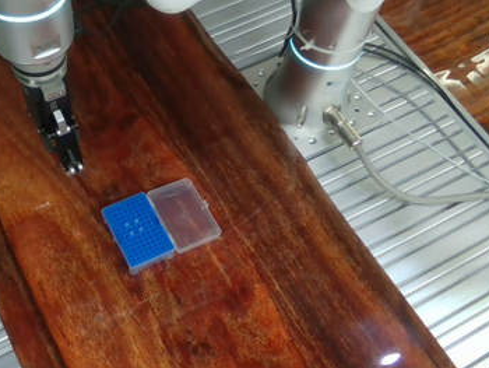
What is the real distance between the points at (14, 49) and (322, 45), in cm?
53.7
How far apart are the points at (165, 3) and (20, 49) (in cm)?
18.2
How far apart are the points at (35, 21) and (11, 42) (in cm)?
4.0
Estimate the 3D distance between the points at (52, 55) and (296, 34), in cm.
49.5
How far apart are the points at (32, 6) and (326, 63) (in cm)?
57.5
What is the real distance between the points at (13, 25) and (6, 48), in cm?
3.5
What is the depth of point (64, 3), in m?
0.716
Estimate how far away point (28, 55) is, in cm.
72.7
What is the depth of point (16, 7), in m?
0.662
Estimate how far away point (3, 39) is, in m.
0.712
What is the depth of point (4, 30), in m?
0.701
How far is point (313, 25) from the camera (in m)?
1.019
